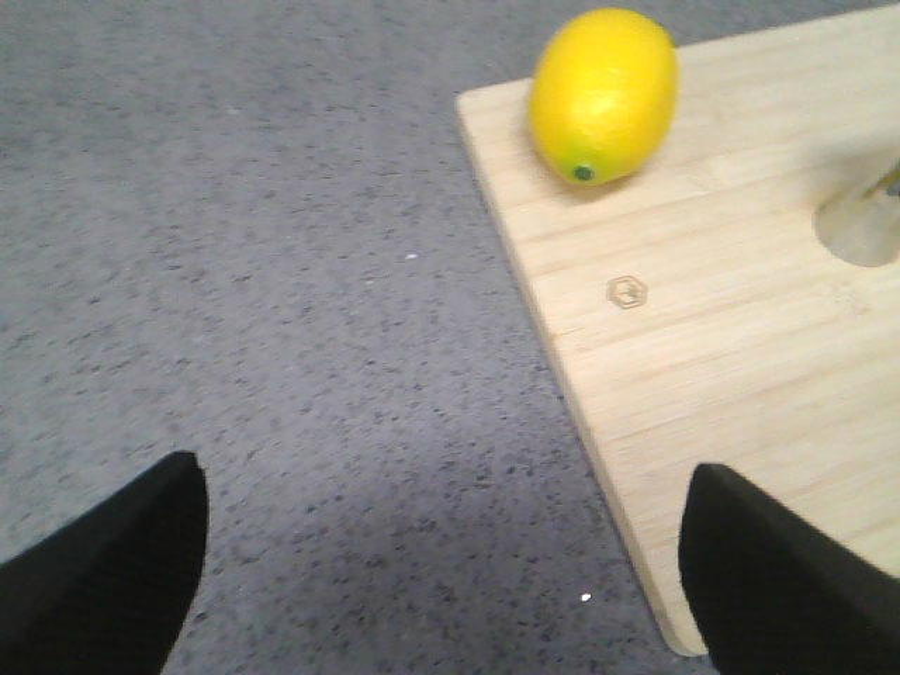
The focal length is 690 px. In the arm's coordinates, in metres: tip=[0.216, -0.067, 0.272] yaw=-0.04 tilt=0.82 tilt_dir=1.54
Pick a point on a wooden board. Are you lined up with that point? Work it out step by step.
Wooden board: at (754, 362)
Spot straight below the gripper: (437, 593)
Gap right in the picture ≈ 0.131 m
Gap up in the picture ≈ 0.092 m
Picture right, in the arm's axes = (cos(yaw), sin(yaw)) = (cos(-0.04), sin(-0.04)) = (0.999, -0.040)
Picture up, in the arm's axes = (-sin(yaw), cos(yaw)) = (0.040, 0.999)
Move = gap right × picture right + gap up × picture up = 0.131 × (0.999, -0.040) + 0.092 × (0.040, 0.999) = (0.135, 0.087) m
Target = tip + move = (0.216, -0.067) + (0.135, 0.087) = (0.351, 0.020) m
Length of the move = √(0.135² + 0.087²) = 0.161 m
Lined up (within 0.02 m)? 0.161 ≥ 0.02, so no
